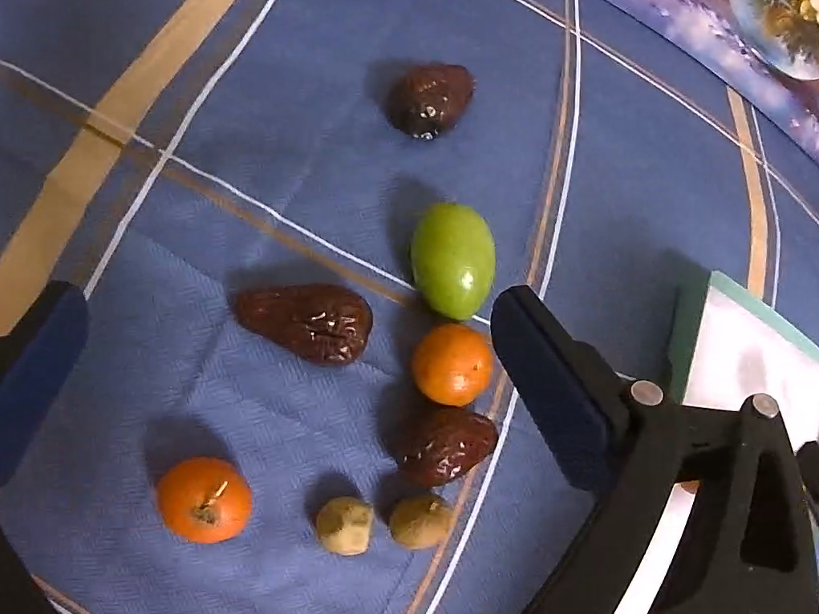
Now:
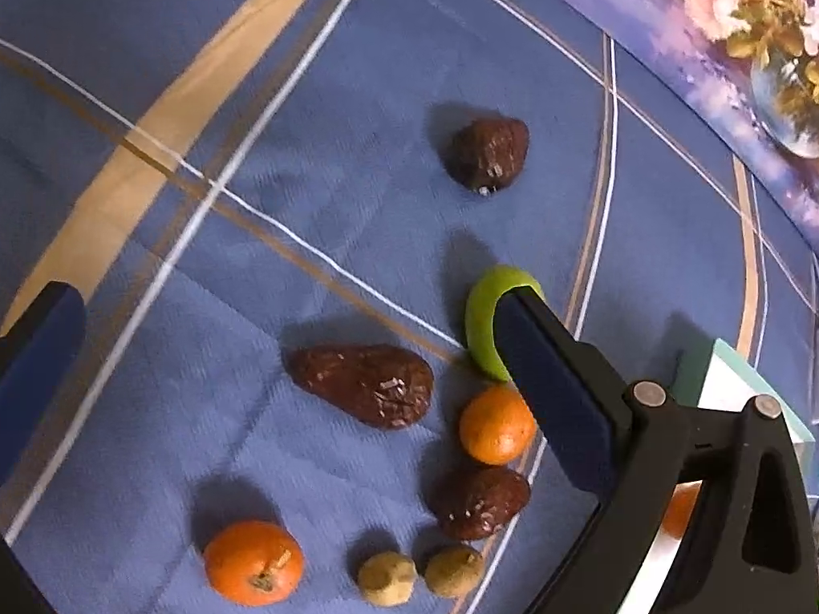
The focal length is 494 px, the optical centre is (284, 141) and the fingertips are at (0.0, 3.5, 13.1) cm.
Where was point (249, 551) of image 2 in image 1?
[192, 483]
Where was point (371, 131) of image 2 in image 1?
[310, 93]
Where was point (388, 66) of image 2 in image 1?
[326, 33]
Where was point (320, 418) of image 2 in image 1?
[268, 359]
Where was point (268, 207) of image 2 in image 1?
[212, 168]
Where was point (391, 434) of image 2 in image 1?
[340, 373]
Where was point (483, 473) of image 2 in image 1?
[438, 413]
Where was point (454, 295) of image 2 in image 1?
[401, 239]
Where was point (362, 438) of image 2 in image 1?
[312, 379]
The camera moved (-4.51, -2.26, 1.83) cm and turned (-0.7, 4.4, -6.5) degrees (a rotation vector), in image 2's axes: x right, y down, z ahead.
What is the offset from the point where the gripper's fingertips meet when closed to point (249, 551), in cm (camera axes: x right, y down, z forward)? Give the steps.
In image 1: (192, 483)
Lens distortion: too large to triangulate
Estimated depth ≈ 12.1 cm
Right of the camera ≈ -1.1 cm
Down from the camera ≈ 13.6 cm
From the fingertips = (right, down, depth) - fingertips = (-1.1, 13.6, 12.1) - (0.0, 3.5, 13.1) = (-1.1, 10.1, -1.0) cm
Between the fingers? no
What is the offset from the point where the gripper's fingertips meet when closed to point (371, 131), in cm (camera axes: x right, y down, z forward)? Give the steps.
In image 1: (310, 93)
Lens distortion: small
Without the rotation = (310, 93) rotated by (0.7, -4.4, 6.5) degrees = (278, 88)
Disparity in x = 278 - 371 = -93 px
Pixels from centre = 278 - 284 = -6 px
Depth = (focal length · move right - pixels from centre · move ahead) / disparity = (494 · (-4.51) - (-6) · 1.83) / (-93) = (-2227.94 - (-10.98)) / (-93) = -2216.96 / (-93) = 23.8 cm
Right of the camera = (x - centre x) · depth / focal length = (371 - 284) · 23.8 / 494 = 4.2 cm
Down from the camera = (y - centre y) · depth / focal length = (131 - 141) · 23.8 / 494 = -0.5 cm
From the fingertips = (right, down, depth) - fingertips = (4.2, -0.5, 23.8) - (0.0, 3.5, 13.1) = (4.2, -4.0, 10.7) cm
Between the fingers? no
